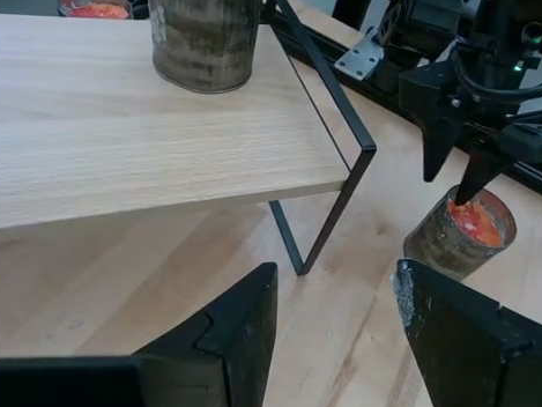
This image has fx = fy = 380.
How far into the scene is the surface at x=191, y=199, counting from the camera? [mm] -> 227
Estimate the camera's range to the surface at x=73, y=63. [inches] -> 11.0
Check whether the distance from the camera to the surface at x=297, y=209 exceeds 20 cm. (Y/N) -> Y
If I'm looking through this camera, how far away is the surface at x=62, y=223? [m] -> 0.206
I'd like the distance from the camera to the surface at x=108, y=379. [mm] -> 36
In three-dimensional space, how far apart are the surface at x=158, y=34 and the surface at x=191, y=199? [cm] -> 12.4
